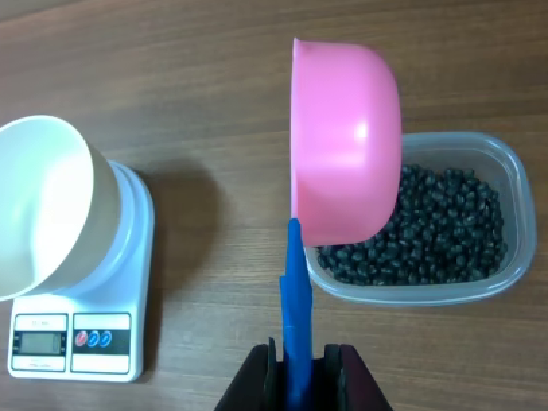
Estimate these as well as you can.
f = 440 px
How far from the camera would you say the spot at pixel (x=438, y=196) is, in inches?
12.9 in
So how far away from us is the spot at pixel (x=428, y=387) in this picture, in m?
0.329 m
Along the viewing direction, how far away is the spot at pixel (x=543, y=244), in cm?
32.7 cm
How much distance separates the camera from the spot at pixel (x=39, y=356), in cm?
44.3 cm
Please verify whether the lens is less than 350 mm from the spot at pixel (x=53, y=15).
no
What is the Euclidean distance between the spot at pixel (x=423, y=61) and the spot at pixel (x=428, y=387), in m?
0.290 m
